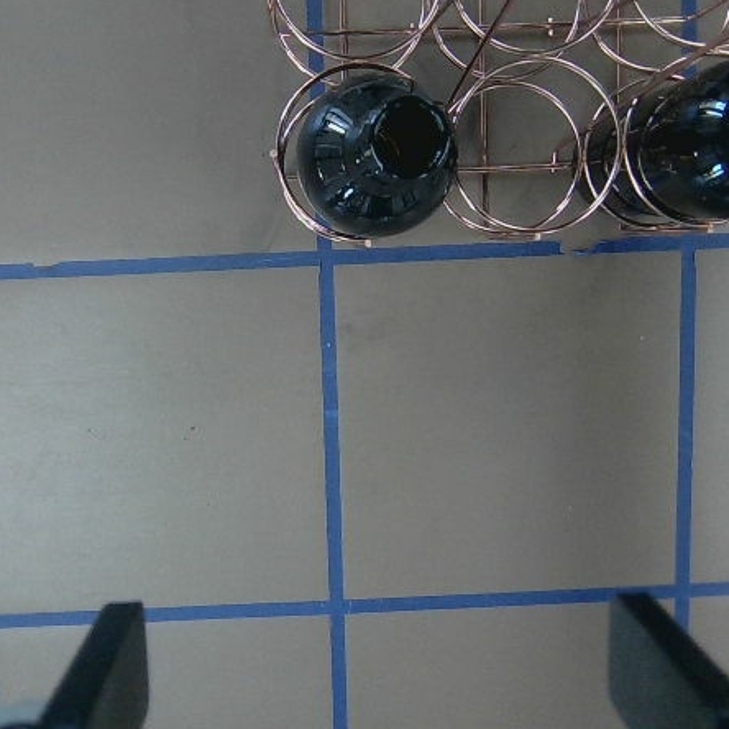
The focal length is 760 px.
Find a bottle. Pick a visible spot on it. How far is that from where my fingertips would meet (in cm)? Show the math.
Where the fingertips would meet: pixel (373, 615), depth: about 16.0 cm
Bottle: pixel (375, 142), depth: about 23.7 cm
Forward = object depth - fingertip depth = 23.7 - 16.0 = 7.7 cm
Right of the fingertips: about 0.6 cm
Down from the fingertips: about -11.9 cm
Straight-line distance = sqrt(forward^2 + right^2 + down^2) = sqrt(7.7^2 + 0.6^2 + (-11.9)^2) = 14.2 cm
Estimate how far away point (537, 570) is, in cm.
52.0
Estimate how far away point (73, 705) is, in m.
0.11
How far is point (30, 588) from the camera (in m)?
0.52
